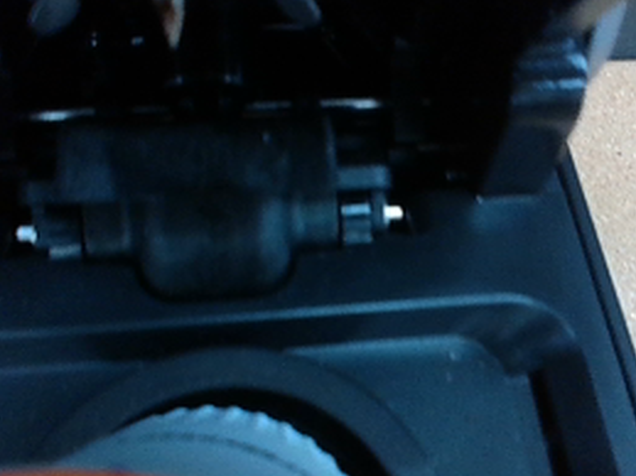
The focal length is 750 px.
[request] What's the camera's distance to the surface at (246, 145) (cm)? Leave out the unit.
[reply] 8.7
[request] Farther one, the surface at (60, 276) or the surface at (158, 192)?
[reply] surface at (60, 276)
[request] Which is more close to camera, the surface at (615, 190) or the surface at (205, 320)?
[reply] surface at (205, 320)
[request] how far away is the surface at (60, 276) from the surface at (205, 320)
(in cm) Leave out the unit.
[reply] 2.2
